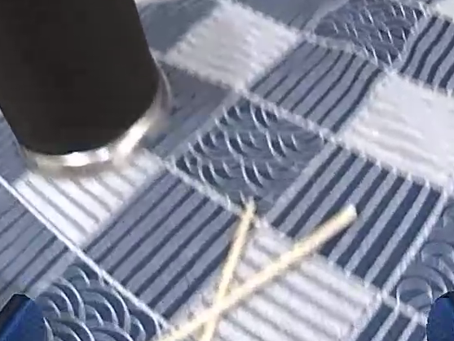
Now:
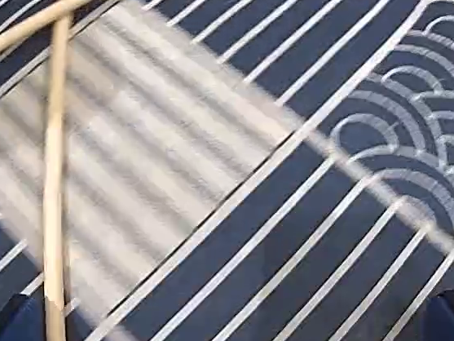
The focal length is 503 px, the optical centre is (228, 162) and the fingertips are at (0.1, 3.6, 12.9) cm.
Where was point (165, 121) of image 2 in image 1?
[304, 302]
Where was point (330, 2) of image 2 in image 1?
[385, 214]
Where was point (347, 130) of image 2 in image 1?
[404, 289]
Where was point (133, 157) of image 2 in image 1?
[291, 325]
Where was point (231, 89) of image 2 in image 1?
[338, 279]
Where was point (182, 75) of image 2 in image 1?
[309, 275]
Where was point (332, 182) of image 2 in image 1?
[399, 322]
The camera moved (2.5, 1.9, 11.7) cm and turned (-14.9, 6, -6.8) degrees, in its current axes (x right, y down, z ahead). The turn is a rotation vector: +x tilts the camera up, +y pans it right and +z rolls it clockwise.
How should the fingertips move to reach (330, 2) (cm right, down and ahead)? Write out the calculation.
Match in image 1: (385, 214)
Lens distortion: too large to triangulate
Estimated depth ≈ 15.7 cm
Right of the camera ≈ 3.4 cm
Down from the camera ≈ -5.3 cm
Offset = (right, down, depth) - fingertips = (3.4, -5.3, 15.7) - (0.1, 3.6, 12.9) = (3.3, -8.9, 2.8) cm
If I closed now, would that point be between the fingertips? no
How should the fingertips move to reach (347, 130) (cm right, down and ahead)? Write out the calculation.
Match in image 1: (404, 289)
Lens distortion: too large to triangulate
Estimated depth ≈ 13.9 cm
Right of the camera = (x - centre x) · depth / focal length = (347 - 228) · 13.9 / 503 = 3.3 cm
Down from the camera = (y - centre y) · depth / focal length = (130 - 162) · 13.9 / 503 = -0.9 cm
Offset = (right, down, depth) - fingertips = (3.3, -0.9, 13.9) - (0.1, 3.6, 12.9) = (3.2, -4.5, 1.0) cm
If I closed now, would that point be between the fingertips? no
